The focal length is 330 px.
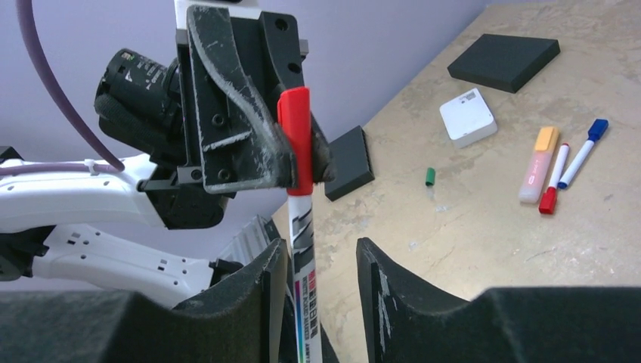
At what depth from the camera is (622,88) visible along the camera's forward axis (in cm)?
42.3

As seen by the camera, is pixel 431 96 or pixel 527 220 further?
pixel 431 96

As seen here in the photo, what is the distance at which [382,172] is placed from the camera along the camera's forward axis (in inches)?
24.22

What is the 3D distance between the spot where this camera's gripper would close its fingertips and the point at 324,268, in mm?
427

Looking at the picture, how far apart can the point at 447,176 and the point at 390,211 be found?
0.106 meters

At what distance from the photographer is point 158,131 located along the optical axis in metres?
0.247

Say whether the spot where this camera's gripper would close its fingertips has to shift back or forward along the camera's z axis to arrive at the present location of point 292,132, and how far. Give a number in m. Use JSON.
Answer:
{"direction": "back", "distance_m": 0.023}

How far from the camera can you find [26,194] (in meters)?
0.303

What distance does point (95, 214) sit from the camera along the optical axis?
0.319 metres

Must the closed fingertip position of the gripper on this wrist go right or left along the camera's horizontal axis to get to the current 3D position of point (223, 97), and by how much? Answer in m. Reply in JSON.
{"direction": "left", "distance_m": 0.054}

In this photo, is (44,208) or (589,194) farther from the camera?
(589,194)

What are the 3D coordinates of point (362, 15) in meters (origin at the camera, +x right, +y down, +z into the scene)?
(0.074, -0.349, 0.668)

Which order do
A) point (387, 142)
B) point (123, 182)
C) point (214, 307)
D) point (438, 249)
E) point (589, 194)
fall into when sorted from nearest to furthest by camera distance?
point (214, 307) < point (123, 182) < point (589, 194) < point (438, 249) < point (387, 142)

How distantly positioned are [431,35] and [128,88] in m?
0.694

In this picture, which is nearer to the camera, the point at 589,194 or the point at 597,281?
the point at 597,281

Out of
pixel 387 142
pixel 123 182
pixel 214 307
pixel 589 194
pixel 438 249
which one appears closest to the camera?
pixel 214 307

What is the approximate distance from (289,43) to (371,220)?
0.411 metres

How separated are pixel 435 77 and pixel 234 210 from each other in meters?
0.534

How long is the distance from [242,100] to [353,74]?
616 millimetres

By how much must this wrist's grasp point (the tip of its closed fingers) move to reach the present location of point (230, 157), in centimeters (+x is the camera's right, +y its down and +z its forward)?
(-4.9, -4.1, 2.7)

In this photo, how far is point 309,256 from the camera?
0.421 feet

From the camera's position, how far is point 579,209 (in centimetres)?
36.8

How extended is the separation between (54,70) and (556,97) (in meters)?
0.787

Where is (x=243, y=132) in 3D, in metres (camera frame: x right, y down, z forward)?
(-0.040, -0.026, 0.158)

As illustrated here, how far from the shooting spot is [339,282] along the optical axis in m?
0.522

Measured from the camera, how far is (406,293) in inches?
3.05

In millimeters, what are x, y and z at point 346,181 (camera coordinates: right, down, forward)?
(38, -8, 623)
